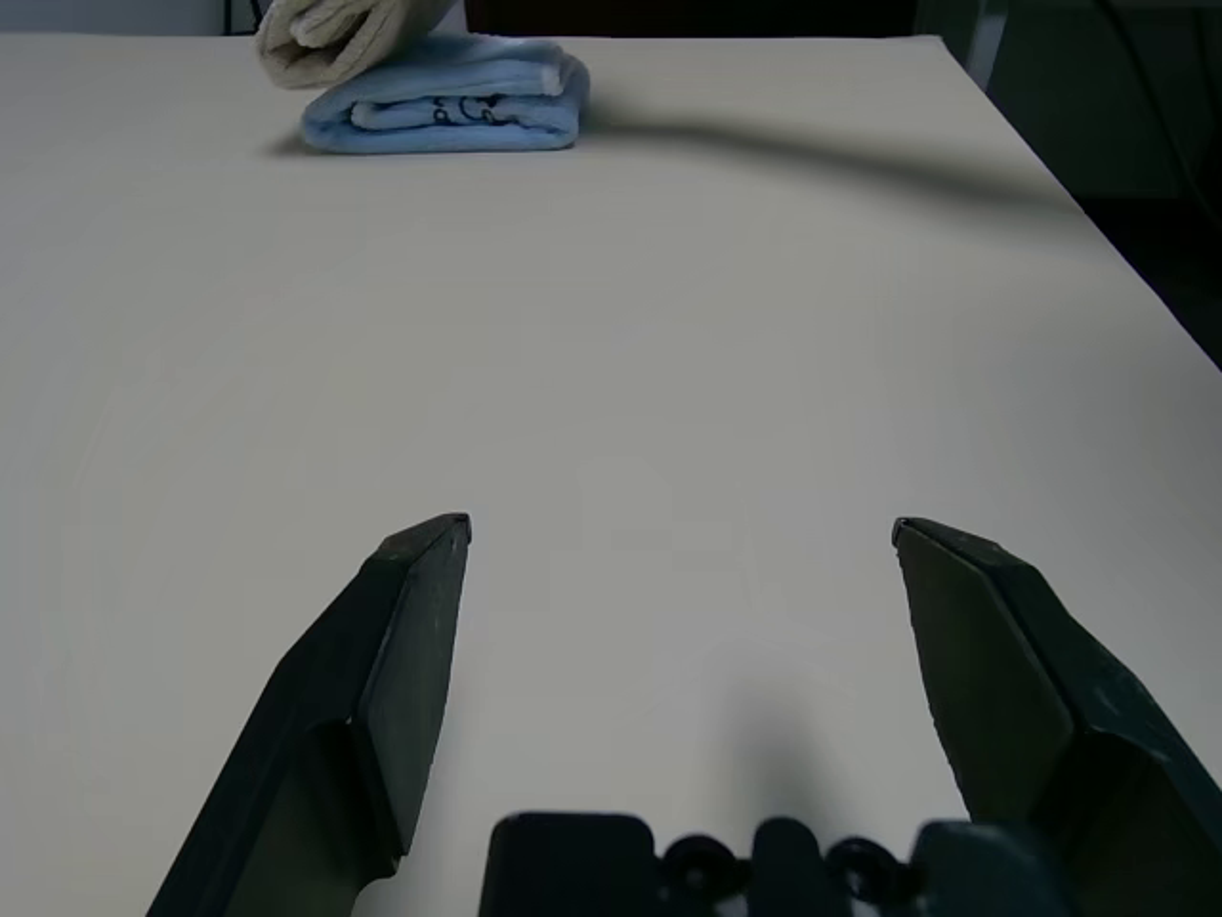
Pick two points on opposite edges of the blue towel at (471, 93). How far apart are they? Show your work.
Real span ≈ 16.5 cm
Edge pixels: (327, 93), (587, 93)
Span in pixels = 587 − 327 = 260 px
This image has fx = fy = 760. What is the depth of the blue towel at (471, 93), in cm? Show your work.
Distance = focal length × real span ÷ span in pixels = 760 × 16.5 ÷ 260 = 48.2 cm
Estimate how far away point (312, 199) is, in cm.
42.6
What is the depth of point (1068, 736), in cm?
7.6
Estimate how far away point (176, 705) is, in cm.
18.2
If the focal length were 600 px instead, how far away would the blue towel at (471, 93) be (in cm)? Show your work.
Distance = focal length × real span ÷ span in pixels = 600 × 16.5 ÷ 260 = 38.1 cm
